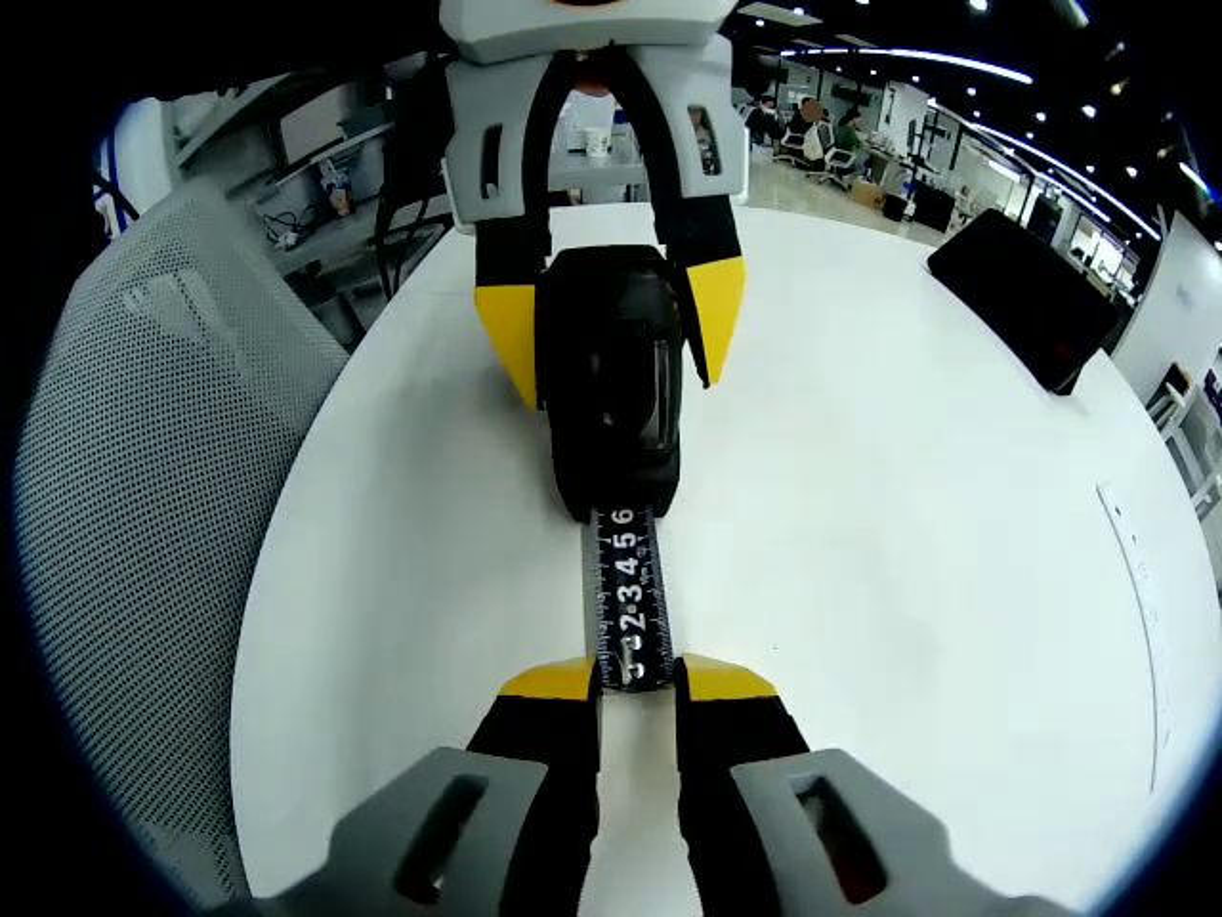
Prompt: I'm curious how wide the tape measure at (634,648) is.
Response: The tape measure at (634,648) has a width of 2.3 cm.

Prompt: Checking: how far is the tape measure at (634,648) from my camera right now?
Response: Seen from the camera, the tape measure at (634,648) lies at a depth of 11.8 cm.

